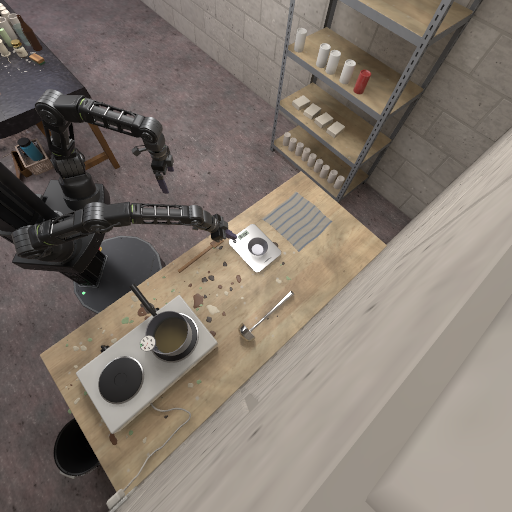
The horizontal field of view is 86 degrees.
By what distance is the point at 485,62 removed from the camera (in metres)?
1.537

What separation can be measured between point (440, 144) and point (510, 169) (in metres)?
2.200

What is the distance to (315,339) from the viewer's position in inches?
12.80

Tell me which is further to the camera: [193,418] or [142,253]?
[142,253]

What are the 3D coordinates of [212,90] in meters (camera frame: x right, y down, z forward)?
(-0.492, -1.873, 3.119)

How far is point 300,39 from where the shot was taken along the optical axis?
184.6 centimetres

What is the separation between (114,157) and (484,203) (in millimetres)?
2833

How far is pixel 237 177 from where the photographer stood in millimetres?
2628

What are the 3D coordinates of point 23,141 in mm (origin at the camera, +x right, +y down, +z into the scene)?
(-2031, -1000, 2407)

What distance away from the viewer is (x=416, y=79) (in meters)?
1.841

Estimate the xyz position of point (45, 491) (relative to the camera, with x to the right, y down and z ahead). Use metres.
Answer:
(-1.220, 1.365, 1.598)

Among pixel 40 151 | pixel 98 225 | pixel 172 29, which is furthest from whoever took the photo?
pixel 172 29

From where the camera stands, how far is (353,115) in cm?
231.2

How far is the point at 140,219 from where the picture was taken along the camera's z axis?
989mm

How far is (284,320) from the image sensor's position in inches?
47.62

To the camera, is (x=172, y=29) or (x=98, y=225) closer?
(x=98, y=225)

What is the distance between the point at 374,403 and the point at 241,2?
343.4 centimetres

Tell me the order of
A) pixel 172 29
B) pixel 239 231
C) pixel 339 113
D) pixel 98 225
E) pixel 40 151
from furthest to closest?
pixel 172 29, pixel 40 151, pixel 339 113, pixel 239 231, pixel 98 225

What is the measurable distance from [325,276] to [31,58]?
2.462 metres

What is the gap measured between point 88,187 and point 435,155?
228.1 centimetres

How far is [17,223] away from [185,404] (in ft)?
3.429

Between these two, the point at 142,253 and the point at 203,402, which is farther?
the point at 142,253

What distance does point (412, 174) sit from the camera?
227.1cm
